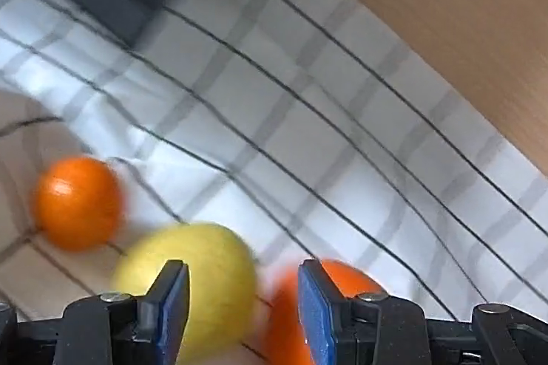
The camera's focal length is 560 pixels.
The true width of the smallest mandarin at [76, 199] is 41 millimetres.
The distance of the smallest mandarin at [76, 199] from the lemon at [224, 279] is about 72 millimetres.
